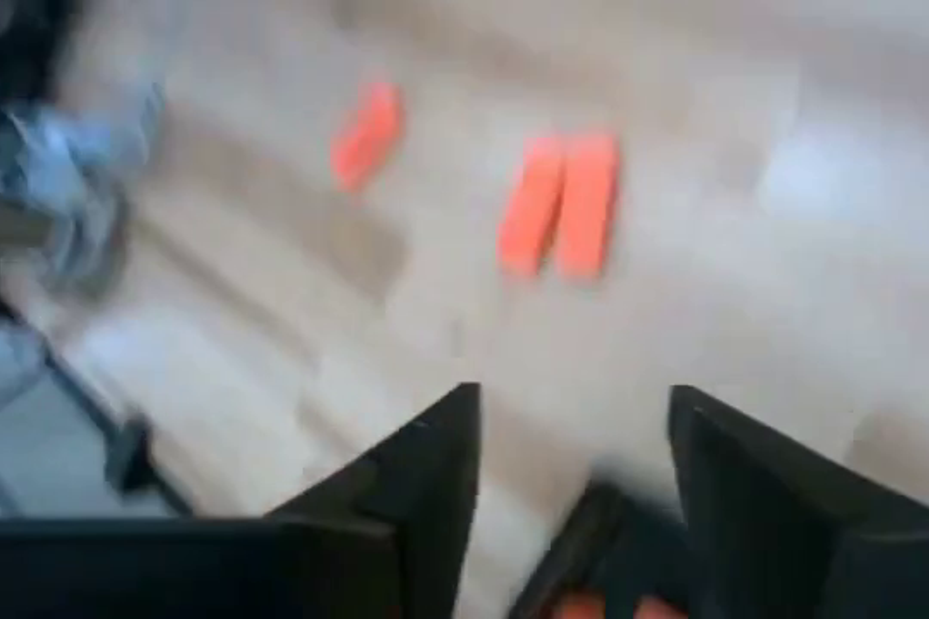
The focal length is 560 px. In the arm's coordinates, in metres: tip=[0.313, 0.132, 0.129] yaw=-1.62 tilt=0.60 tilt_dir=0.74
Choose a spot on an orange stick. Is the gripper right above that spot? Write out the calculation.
Orange stick: pixel (532, 207)
Where the gripper would land: (696, 369)
Offset right in the image: about -0.072 m
Offset up in the image: about 0.076 m
Image right, in the arm's axes = (cos(yaw), sin(yaw)) = (cos(-1.62), sin(-1.62)) = (-0.049, -0.999)
Image up, in the arm's axes = (-sin(yaw), cos(yaw)) = (0.999, -0.049)
Move = offset right * image right + offset up * image up = -0.072 * (-0.049, -0.999) + 0.076 * (0.999, -0.049) = (0.079, 0.068) m
Target = tip + move = (0.313, 0.132) + (0.079, 0.068) = (0.392, 0.200) m
Distance to move = sqrt(0.079^2 + 0.068^2) = 0.104 m
Lined up (within 0.02 m)? 0.104 >= 0.02, so no
